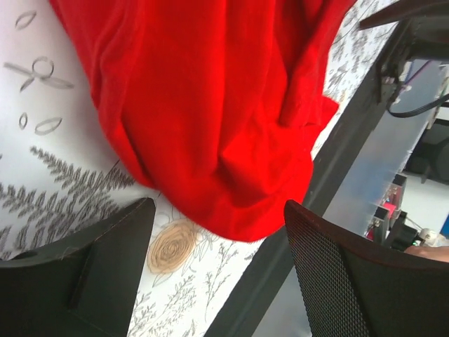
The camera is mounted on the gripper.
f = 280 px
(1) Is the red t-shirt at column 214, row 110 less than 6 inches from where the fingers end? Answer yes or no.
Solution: Yes.
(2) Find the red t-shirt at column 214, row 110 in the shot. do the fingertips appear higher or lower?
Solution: Lower.
